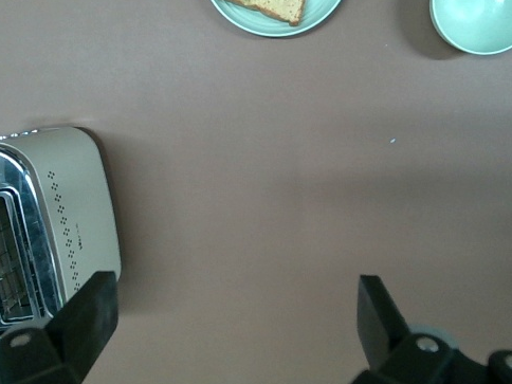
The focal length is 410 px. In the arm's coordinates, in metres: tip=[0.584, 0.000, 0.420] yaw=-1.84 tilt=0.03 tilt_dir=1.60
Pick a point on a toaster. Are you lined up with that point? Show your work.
Toaster: at (29, 193)
Where the gripper would land: (266, 156)
Gap right in the image: about -0.238 m
Gap up in the image: about -0.010 m
Image right, in the arm's axes = (cos(yaw), sin(yaw)) = (cos(-1.84), sin(-1.84)) = (-0.266, -0.964)
Image up, in the arm's axes = (-sin(yaw), cos(yaw)) = (0.964, -0.266)
Move = gap right * image right + gap up * image up = -0.238 * (-0.266, -0.964) + (-0.010) * (0.964, -0.266) = (0.054, 0.232) m
Target = tip + move = (0.584, 0.000) + (0.054, 0.232) = (0.638, 0.232) m
Length of the move = sqrt(0.054^2 + 0.232^2) = 0.238 m
Lined up (within 0.02 m)? 0.238 >= 0.02, so no
